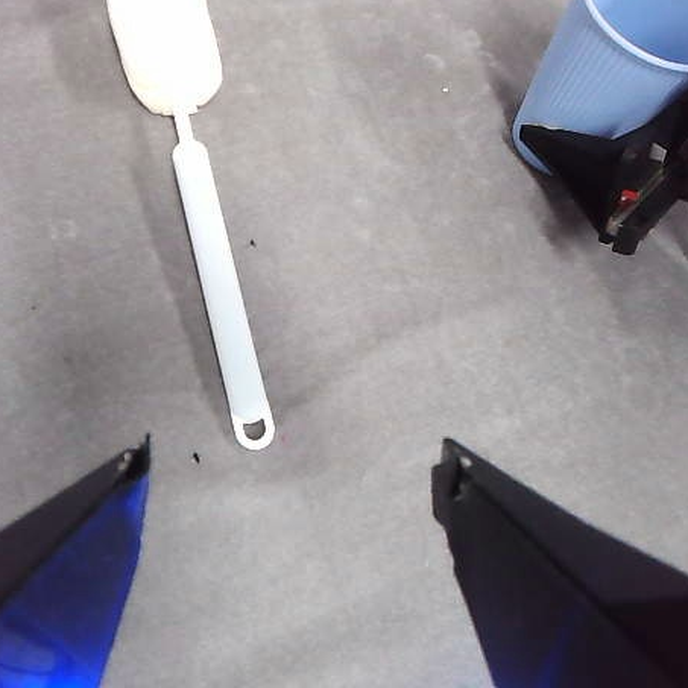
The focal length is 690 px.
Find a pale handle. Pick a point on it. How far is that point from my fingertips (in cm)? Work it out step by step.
Where the fingertips would meet: pixel (293, 463), depth ≈ 13.3 cm
Pale handle: pixel (193, 167), depth ≈ 36.3 cm
Forward = object depth − fingertip depth = 36.3 − 13.3 = 23.0 cm
Right of the fingertips ≈ -5.3 cm
Down from the fingertips ≈ -10.9 cm
Straight-line distance = √(forward² + right² + down²) = √(23.0² + (-5.3)² + (-10.9)²) = 26.0 cm
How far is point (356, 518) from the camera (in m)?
0.331
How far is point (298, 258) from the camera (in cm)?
38.2
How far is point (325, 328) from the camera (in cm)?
36.7
